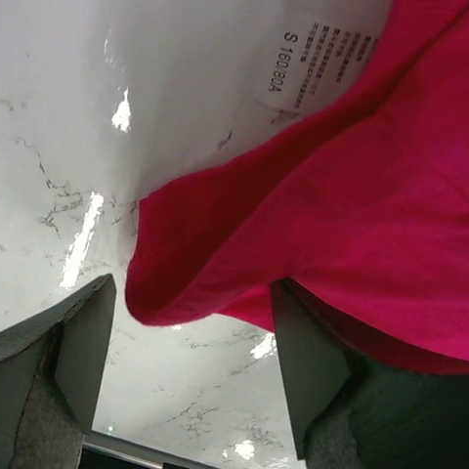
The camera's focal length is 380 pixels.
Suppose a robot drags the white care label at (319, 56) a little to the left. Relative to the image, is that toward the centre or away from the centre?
Toward the centre.
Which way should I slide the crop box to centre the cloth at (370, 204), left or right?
Right.
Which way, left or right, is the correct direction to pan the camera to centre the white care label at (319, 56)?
Right.
